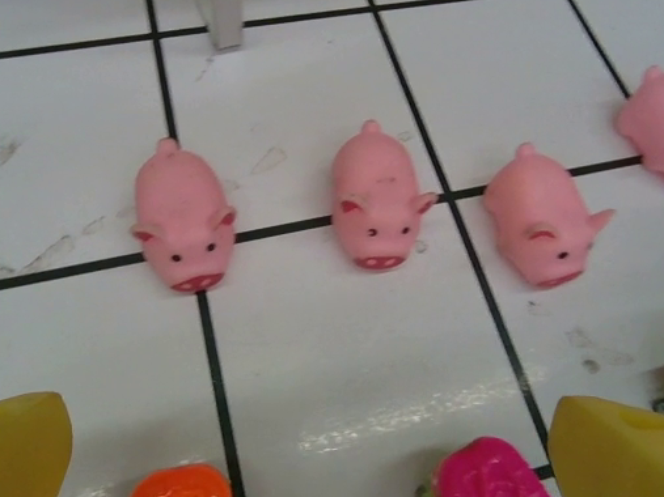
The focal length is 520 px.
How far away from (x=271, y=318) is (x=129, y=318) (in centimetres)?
4.8

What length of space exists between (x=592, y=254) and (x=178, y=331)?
15.7 centimetres

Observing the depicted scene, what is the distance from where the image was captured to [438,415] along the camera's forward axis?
173 mm

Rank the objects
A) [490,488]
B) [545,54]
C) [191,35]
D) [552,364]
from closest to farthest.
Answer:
1. [490,488]
2. [552,364]
3. [191,35]
4. [545,54]

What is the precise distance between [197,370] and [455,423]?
8.6 centimetres

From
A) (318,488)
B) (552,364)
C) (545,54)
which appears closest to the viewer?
(318,488)

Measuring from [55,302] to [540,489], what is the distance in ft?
0.510

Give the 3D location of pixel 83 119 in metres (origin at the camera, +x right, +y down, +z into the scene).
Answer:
(-0.098, -0.051, 0.195)

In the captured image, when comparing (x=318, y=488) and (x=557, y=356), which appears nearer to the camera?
(x=318, y=488)

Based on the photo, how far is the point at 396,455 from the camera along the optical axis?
0.166 m

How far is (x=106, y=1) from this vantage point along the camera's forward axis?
0.218 m

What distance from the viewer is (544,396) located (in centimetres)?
18.0

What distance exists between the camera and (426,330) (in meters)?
0.183

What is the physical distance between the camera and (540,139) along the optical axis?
0.221 metres

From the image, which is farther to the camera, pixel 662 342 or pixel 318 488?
pixel 662 342

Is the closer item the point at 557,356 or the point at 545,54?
the point at 557,356

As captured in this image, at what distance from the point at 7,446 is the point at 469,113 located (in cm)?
20.2

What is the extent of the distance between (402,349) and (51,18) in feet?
0.652

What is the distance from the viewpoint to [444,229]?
0.653 feet

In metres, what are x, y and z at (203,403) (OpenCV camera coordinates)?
(-0.041, 0.049, 0.164)

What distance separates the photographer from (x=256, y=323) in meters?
0.176

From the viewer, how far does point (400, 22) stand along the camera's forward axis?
23.6cm

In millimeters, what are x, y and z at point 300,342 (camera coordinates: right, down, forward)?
(-11, 31, 175)
